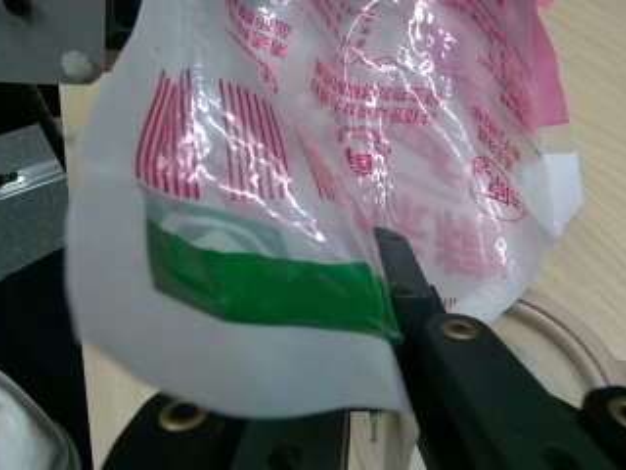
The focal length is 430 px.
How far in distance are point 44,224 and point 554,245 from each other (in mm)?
1252

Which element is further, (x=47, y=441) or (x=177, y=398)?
(x=47, y=441)

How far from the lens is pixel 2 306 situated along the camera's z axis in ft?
1.161

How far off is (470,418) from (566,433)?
0.036ft

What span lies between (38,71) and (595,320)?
0.253m

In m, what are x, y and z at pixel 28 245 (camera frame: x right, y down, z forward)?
(-0.735, 0.028, 1.117)

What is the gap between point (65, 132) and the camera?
36.4 centimetres

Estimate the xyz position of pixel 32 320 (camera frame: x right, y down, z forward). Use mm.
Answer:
(-223, 68, 343)

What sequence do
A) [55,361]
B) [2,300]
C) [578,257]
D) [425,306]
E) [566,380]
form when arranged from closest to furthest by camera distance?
[425,306] < [566,380] < [578,257] < [55,361] < [2,300]

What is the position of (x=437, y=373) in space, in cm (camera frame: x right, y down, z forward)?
(1.9, 2.1, 6.5)

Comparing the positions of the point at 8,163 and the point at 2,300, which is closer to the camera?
the point at 2,300

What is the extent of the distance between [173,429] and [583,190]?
288 millimetres

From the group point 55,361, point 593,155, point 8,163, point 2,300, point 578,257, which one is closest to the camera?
point 578,257

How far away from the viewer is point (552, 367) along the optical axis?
5.07 inches

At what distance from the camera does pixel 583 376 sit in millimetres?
121

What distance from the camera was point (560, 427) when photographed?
51 millimetres

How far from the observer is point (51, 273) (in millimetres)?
380

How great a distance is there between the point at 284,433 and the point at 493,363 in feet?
0.106

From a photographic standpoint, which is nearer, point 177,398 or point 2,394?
point 177,398

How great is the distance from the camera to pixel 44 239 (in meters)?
1.122

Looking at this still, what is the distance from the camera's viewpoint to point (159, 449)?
0.051 meters

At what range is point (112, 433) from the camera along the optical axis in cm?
21.8

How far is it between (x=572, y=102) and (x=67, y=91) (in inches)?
17.09
